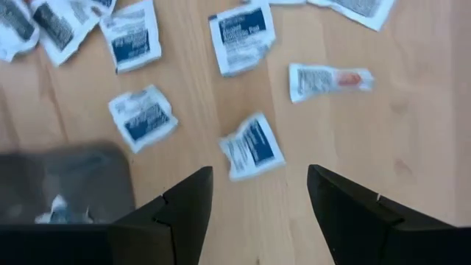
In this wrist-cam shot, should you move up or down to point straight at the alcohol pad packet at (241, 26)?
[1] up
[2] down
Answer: 1
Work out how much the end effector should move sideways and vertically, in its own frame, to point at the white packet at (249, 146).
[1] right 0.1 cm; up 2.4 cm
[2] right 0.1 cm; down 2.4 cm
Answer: 2
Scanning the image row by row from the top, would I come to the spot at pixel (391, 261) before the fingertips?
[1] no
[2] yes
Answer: 1
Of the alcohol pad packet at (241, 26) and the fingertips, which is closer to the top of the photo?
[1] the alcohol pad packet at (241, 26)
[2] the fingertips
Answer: 1
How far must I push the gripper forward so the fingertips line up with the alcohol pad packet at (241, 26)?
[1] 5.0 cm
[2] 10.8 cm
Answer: 2
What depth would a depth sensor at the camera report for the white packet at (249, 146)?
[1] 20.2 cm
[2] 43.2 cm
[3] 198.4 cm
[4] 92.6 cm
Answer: 1
